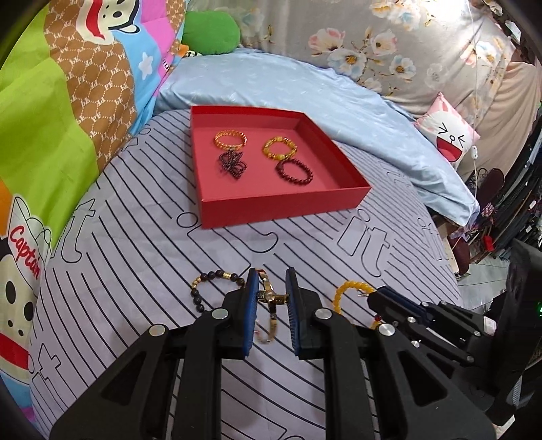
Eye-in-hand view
[INFO] viewer distance to the red tray at pixel x=280, y=202: 24 centimetres
[INFO] farthest of the spot at pixel x=193, y=343 and the light blue pillow at pixel x=305, y=91: the light blue pillow at pixel x=305, y=91
[INFO] camera proximity the spot at pixel x=212, y=76 vs the spot at pixel x=303, y=67: the spot at pixel x=212, y=76
[INFO] farther from camera (the spot at pixel x=421, y=213 vs the spot at pixel x=321, y=47): the spot at pixel x=321, y=47
[INFO] the spot at pixel x=277, y=90 depth (from camera): 50 centimetres
[INFO] the spot at pixel x=320, y=188 distance to camera: 33 centimetres
[INFO] measured distance the light blue pillow at pixel x=305, y=91 to the red tray at pixel x=280, y=202: 53 centimetres
